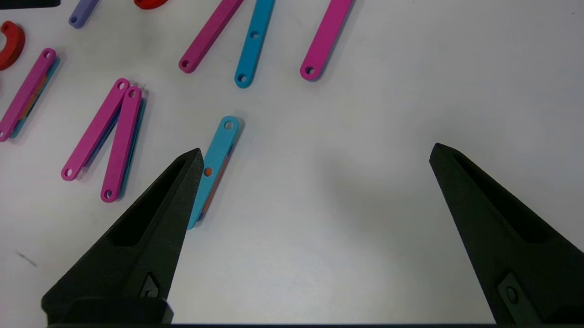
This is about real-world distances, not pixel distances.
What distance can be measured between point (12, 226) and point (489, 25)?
1.794ft

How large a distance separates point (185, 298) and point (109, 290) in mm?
242

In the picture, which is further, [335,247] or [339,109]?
[339,109]

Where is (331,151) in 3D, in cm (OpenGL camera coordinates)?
(3.5, 1.6, -27.9)

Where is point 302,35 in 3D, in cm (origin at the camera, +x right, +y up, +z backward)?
(0.9, 13.9, -31.1)

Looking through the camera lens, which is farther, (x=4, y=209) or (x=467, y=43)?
(x=4, y=209)

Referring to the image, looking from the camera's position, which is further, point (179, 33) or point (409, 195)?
point (179, 33)

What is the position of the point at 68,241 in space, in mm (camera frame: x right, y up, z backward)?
(-245, -80, -319)

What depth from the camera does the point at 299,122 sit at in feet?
0.957

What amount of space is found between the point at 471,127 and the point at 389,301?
165 millimetres

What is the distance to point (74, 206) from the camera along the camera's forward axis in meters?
0.327

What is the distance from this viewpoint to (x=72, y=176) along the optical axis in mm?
321

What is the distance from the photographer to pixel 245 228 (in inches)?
11.04

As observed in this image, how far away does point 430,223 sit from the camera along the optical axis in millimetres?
248

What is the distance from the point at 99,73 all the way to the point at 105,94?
1.31 inches

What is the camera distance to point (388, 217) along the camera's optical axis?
256 mm

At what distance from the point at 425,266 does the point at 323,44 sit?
8.73 inches

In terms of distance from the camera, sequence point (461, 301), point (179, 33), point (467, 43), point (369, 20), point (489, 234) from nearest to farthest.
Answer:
point (489, 234) → point (461, 301) → point (467, 43) → point (369, 20) → point (179, 33)

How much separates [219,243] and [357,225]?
131 millimetres

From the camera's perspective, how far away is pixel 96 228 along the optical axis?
1.035 feet

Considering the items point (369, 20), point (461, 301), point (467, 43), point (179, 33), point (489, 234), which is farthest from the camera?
point (179, 33)

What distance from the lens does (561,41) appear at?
0.257m

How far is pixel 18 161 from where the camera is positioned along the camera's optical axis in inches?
14.05
